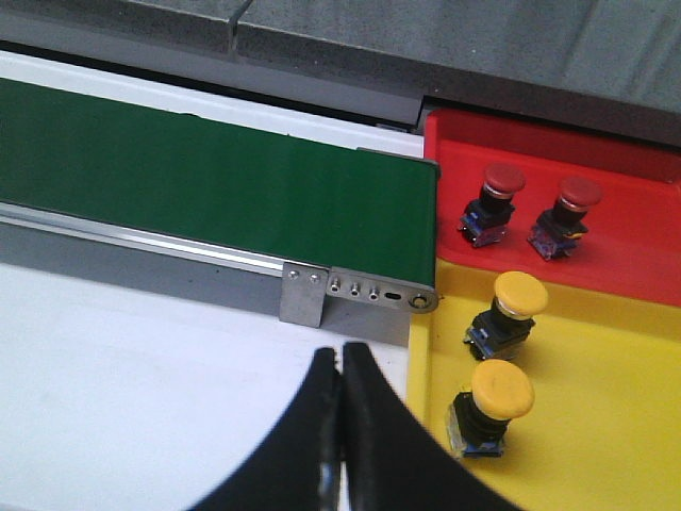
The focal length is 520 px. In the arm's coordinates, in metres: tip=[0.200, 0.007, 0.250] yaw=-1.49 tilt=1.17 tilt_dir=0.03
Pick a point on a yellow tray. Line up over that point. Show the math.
Yellow tray: at (596, 416)
Spot straight below the gripper: below the picture
Gap right in the picture ≈ 0.210 m
Gap up in the picture ≈ 0.130 m
Picture right, in the arm's axes = (cos(yaw), sin(yaw)) = (cos(-1.49), sin(-1.49)) = (0.081, -0.997)
Picture up, in the arm's axes = (-sin(yaw), cos(yaw)) = (0.997, 0.081)
Move = gap right × picture right + gap up × picture up = 0.210 × (0.081, -0.997) + 0.130 × (0.997, 0.081) = (0.147, -0.199) m
Target = tip + move = (0.200, 0.007) + (0.147, -0.199) = (0.347, -0.192) m
Distance to move = √(0.147² + (-0.199)²) = 0.247 m
Lined up to begin with (within 0.02 m)? 0.247 ≥ 0.02, so no
